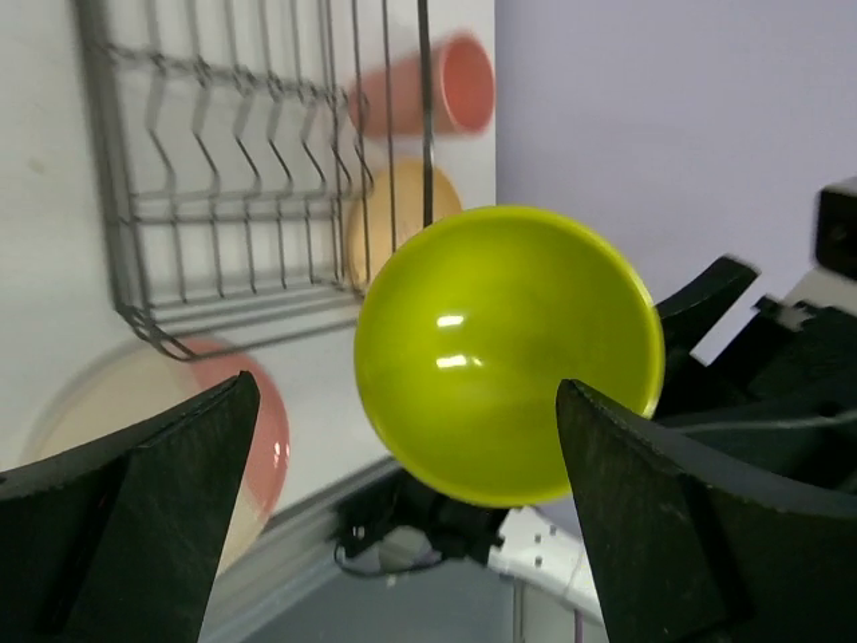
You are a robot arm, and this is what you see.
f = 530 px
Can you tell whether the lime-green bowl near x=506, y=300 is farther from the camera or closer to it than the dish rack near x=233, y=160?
closer
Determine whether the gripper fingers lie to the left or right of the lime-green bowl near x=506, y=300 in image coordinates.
left
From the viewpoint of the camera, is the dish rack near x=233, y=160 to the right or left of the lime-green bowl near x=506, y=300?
left
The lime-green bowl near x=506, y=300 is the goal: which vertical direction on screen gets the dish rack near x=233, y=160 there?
down
